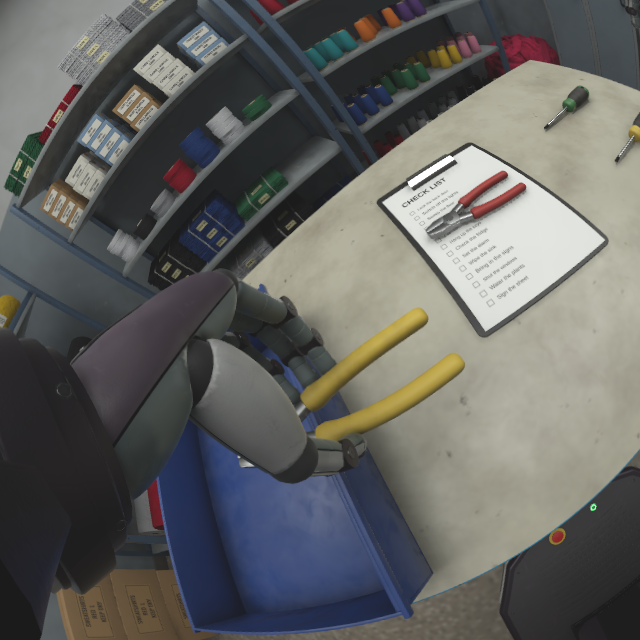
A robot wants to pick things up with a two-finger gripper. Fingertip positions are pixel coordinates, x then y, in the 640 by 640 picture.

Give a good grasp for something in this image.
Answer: [[464, 192], [498, 217]]

